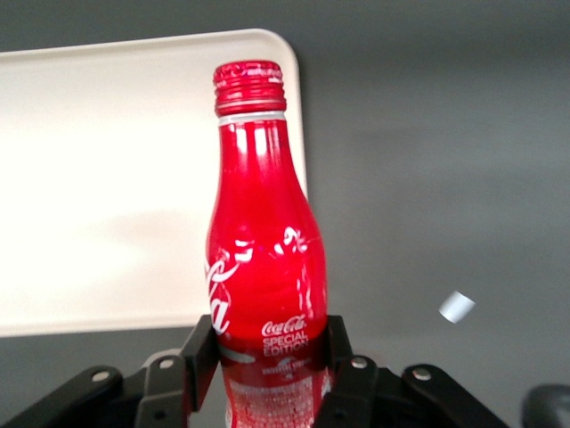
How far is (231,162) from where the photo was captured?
127 millimetres

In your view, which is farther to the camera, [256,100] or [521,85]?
[521,85]

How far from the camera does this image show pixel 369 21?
297 millimetres

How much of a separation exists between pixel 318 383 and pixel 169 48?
296mm

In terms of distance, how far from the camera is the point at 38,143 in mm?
322

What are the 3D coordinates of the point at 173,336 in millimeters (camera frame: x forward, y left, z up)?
(360, 122, -129)

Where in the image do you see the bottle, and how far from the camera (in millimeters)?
(265, 242), 124 millimeters

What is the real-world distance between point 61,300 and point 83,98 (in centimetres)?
20.6

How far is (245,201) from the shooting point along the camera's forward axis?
0.410ft

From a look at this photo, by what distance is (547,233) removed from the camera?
32.9cm

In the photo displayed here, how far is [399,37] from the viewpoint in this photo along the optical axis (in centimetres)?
29.9

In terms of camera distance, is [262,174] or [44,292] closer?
[262,174]

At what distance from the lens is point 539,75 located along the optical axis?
0.302 m

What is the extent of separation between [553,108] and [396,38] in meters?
0.156

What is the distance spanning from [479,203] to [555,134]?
9.0cm

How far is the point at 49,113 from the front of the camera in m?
0.317

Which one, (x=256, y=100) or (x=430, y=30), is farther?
(x=430, y=30)

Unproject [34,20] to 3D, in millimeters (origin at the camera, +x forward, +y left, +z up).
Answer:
(303, 226, 173)
